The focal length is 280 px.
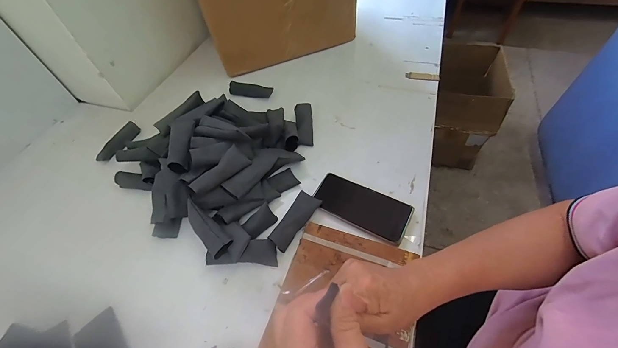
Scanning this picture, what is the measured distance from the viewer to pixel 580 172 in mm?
1118

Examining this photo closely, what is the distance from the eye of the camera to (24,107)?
65.7 centimetres

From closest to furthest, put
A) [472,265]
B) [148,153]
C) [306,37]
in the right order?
[472,265] < [148,153] < [306,37]

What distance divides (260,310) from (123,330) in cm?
19.2

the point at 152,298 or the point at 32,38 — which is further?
the point at 32,38

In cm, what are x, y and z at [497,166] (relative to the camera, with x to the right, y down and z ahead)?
(99.2, -3.7, 145.8)

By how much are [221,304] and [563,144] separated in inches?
59.73

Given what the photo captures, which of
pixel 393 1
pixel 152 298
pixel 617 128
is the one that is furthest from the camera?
pixel 393 1

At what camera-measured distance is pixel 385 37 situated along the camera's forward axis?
0.796 metres

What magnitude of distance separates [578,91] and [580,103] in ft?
0.307

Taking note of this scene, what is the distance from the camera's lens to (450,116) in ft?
3.908

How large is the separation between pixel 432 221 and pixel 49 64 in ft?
4.658

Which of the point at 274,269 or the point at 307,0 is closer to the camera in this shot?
the point at 274,269

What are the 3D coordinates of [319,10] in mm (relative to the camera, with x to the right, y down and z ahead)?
(27, -409, 694)

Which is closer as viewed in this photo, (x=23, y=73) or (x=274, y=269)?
(x=274, y=269)

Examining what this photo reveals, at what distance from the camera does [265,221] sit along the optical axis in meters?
0.469

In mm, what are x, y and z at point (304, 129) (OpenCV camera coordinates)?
(-9, -95, 593)

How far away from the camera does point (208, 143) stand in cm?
47.1

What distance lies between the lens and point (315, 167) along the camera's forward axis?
0.533m

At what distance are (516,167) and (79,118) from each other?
1.825m

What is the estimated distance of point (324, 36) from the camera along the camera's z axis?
2.482 feet

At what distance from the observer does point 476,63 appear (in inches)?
53.98

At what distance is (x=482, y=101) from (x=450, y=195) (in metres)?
0.457
